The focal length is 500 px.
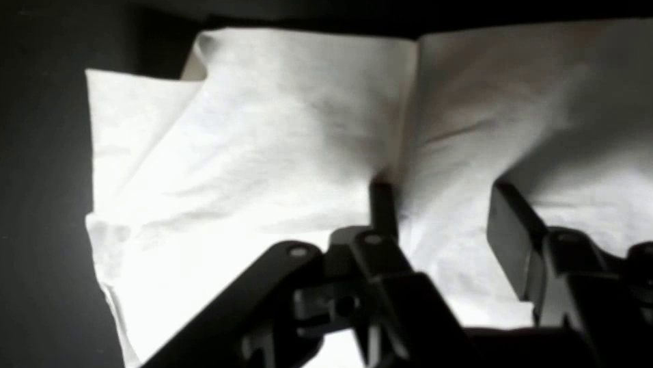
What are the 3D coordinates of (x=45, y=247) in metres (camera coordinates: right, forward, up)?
(-0.099, 0.181, -0.022)

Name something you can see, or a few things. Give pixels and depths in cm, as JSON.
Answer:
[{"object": "tissue", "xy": [290, 156], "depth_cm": 15.8}]

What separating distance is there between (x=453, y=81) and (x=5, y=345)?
0.643 ft

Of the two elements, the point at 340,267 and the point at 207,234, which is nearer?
the point at 340,267

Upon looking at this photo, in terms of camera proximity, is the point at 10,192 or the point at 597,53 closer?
the point at 597,53

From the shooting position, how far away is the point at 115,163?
161mm

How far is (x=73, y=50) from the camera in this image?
149mm

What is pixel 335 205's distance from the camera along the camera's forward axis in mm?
167

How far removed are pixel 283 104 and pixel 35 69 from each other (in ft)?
0.242

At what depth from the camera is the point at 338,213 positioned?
0.168 meters

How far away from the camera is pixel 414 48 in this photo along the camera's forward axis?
14.5 centimetres

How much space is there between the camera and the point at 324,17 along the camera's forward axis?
143 millimetres

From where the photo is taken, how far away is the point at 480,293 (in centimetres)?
18.2

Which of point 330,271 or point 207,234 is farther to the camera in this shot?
point 207,234

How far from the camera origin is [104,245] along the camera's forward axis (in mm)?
174

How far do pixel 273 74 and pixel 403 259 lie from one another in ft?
0.221

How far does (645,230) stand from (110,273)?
0.188 m

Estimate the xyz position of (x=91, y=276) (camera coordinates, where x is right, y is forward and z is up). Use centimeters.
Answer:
(-8.5, 18.7, -3.3)
